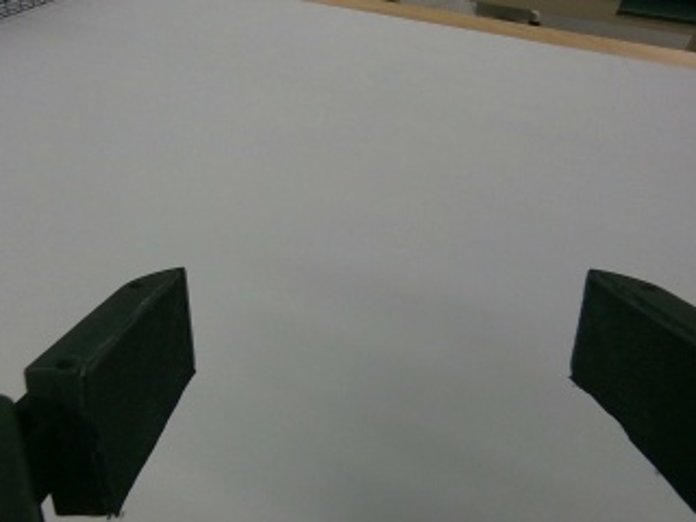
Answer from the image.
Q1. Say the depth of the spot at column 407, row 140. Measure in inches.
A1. About 10.9in.

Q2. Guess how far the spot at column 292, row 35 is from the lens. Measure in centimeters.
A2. Looks like 37.6cm.

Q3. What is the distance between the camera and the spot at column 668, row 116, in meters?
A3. Looks like 0.313m.

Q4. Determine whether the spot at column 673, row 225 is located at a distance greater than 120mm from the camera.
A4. Yes

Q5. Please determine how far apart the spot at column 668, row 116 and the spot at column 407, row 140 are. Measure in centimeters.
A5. 18.2cm or so.

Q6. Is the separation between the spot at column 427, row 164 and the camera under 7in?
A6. No

